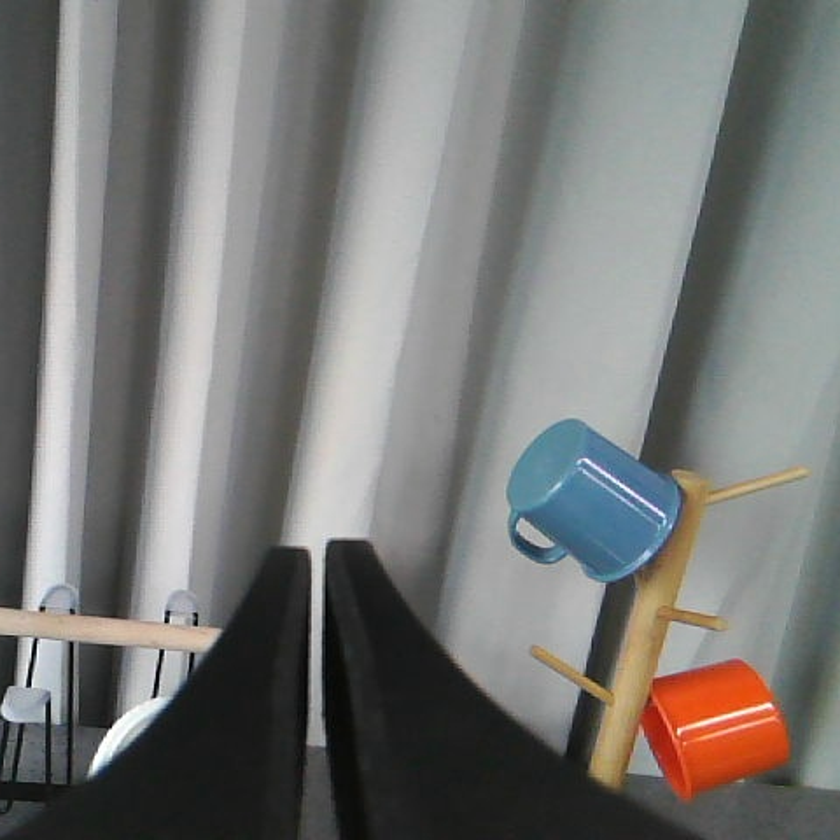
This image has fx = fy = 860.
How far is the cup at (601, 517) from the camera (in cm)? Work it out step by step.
Real size ~ 9.5 cm
Opposite edges: (517, 465), (656, 552)
Size in pixels = sqrt((656 - 517)**2 + (552 - 465)**2) = 164 px
Depth = focal length * real size / size in pixels = 860 * 9.5 / 164 = 49.8 cm
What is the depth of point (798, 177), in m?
0.562
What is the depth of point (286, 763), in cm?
6.8
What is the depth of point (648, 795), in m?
0.655
